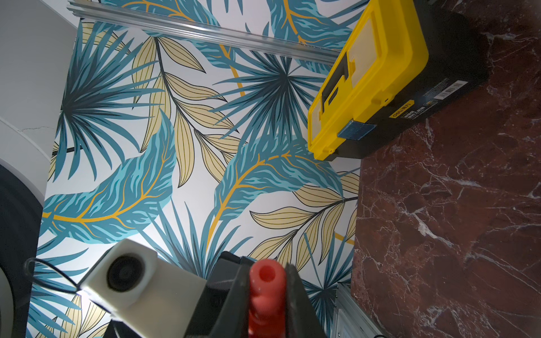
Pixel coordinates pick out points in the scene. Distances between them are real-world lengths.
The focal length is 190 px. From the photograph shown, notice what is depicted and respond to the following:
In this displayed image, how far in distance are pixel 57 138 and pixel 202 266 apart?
556mm

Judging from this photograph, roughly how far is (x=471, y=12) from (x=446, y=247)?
39.1cm

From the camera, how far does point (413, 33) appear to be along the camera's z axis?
27.2 cm

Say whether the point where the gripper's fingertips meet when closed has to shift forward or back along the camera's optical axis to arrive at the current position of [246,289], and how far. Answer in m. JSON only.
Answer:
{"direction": "back", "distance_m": 0.019}

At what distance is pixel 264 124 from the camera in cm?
64.4

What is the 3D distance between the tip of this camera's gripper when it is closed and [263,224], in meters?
0.556

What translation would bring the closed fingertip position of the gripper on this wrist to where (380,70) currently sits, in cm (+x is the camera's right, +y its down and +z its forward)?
(17.8, -19.0, 20.1)

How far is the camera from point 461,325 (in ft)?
0.990

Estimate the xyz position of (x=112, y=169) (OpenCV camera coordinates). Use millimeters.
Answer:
(-463, 8, 572)

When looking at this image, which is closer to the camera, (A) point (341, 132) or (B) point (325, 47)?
(A) point (341, 132)

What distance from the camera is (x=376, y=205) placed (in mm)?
517

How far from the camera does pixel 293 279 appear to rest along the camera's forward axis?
0.081m

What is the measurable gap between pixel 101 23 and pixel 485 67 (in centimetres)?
94.8

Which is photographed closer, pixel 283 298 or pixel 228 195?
pixel 283 298

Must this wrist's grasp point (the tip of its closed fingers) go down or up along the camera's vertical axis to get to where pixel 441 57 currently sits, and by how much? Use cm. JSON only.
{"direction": "up", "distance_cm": 19.4}

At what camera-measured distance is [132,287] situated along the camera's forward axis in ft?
0.420

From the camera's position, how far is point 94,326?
558 millimetres

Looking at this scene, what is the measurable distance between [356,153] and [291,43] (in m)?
0.402

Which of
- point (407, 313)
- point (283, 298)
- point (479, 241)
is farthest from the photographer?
point (407, 313)

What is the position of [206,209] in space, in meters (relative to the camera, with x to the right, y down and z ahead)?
(-0.190, 0.130, 0.609)

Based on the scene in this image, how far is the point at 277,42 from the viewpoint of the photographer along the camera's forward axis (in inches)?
24.89

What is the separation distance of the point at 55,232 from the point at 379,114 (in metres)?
0.894

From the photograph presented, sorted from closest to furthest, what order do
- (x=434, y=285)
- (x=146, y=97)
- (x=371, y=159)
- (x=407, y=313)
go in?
1. (x=434, y=285)
2. (x=407, y=313)
3. (x=371, y=159)
4. (x=146, y=97)

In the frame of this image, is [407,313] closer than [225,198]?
Yes

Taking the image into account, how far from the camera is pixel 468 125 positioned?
322 mm

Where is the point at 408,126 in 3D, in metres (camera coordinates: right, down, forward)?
(0.318, -0.083, 0.424)

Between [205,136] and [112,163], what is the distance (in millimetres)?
284
